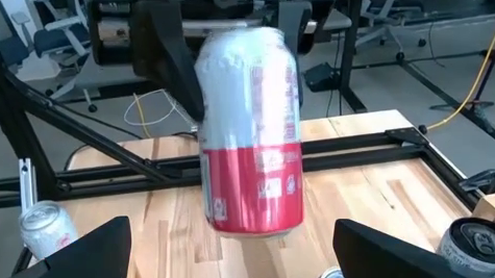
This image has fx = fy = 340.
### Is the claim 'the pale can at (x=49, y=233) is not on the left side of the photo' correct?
No

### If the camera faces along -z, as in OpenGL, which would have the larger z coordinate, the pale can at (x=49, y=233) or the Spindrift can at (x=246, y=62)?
The Spindrift can

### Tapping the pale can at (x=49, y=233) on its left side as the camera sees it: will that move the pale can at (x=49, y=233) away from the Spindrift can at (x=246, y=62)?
No

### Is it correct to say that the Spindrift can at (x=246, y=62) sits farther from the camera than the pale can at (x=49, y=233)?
No

